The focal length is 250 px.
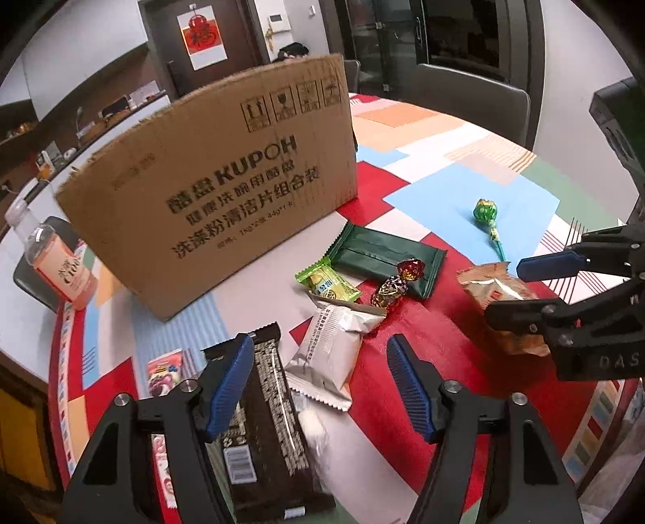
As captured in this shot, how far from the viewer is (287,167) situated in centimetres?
17.9

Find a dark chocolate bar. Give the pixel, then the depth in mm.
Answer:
[266,419], 122 mm

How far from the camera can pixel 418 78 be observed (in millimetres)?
500

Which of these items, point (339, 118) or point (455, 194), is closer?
point (339, 118)

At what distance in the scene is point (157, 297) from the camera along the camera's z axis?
0.172 m

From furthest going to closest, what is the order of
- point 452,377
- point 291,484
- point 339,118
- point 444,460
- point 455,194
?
1. point 455,194
2. point 339,118
3. point 452,377
4. point 291,484
5. point 444,460

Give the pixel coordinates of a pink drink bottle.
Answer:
(53,258)

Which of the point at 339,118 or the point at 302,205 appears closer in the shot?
the point at 339,118

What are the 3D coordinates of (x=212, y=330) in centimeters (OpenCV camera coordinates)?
(-8.6, 4.5, 18.3)

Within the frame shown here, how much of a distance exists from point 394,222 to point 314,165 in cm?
9.1

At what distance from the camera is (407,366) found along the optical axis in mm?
86

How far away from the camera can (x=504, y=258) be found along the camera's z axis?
17.2cm

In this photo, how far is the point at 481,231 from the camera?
0.650 ft

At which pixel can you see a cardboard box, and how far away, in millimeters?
[218, 177], 150 millimeters

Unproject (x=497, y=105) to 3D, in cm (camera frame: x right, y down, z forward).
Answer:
(42.4, -40.4, 37.1)

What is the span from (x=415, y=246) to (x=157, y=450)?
0.255 m

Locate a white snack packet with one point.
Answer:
[331,355]

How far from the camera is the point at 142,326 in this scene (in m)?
0.198

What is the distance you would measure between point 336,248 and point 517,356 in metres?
0.166

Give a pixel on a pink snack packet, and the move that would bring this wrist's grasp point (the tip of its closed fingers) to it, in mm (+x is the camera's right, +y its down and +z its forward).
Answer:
(163,375), offset (-119, 43, 21)

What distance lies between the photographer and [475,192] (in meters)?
0.236

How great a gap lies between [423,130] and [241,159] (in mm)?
366
